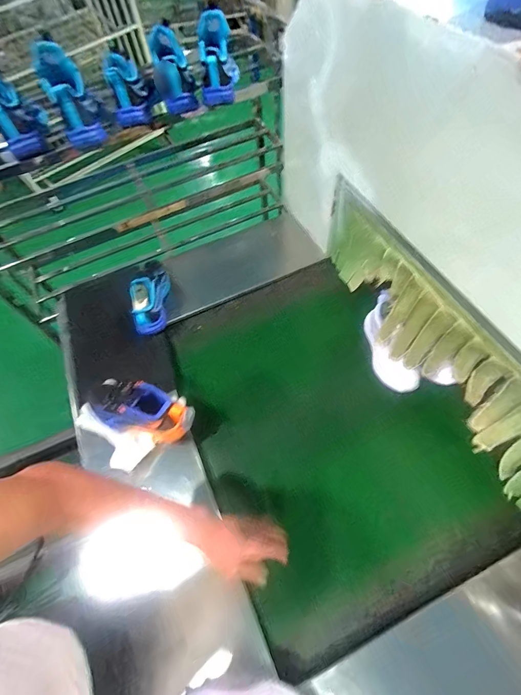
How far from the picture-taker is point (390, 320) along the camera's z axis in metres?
0.710

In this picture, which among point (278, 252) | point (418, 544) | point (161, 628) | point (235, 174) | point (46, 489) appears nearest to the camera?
point (46, 489)

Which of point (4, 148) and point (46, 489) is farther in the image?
point (4, 148)

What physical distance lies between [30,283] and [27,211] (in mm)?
256

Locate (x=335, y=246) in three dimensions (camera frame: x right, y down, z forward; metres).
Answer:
(0.206, -0.276, 0.889)

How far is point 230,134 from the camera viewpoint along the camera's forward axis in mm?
1133

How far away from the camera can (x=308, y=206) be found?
120.3 cm

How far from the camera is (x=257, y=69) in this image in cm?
87.6

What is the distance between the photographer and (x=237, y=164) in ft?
3.712

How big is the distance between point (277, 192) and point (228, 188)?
0.178 meters

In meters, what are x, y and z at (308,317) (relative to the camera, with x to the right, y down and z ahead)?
(0.147, -0.091, 0.989)

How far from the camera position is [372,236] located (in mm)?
721

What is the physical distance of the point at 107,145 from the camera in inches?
30.74

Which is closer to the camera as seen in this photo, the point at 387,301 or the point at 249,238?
the point at 387,301

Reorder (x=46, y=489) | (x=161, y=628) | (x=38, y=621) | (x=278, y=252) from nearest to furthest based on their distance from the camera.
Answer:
(x=46, y=489)
(x=38, y=621)
(x=161, y=628)
(x=278, y=252)

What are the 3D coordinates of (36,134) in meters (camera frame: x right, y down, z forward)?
(-0.488, -0.465, 0.709)

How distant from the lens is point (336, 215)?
0.825 meters

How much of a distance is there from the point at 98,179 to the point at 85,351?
54.9cm

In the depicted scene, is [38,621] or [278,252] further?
[278,252]

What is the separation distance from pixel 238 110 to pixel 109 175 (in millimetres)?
488

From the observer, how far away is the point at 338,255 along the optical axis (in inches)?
34.59

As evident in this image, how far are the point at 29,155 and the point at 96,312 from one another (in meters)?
0.515

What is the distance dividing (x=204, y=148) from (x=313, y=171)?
1.243 feet
